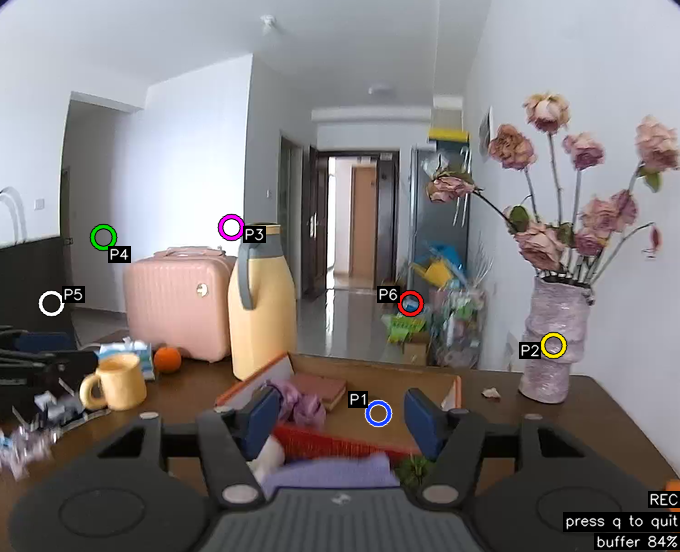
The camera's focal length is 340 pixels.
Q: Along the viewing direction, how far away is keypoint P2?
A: 0.53 meters
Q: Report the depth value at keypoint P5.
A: 0.51 meters
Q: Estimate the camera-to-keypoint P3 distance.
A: 2.99 meters
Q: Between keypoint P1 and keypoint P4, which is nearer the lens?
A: keypoint P1
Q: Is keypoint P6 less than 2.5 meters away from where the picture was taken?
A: no
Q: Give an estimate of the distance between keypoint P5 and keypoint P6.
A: 2.93 meters
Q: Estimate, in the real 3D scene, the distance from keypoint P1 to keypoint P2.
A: 0.35 meters
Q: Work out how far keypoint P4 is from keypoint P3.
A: 1.89 meters
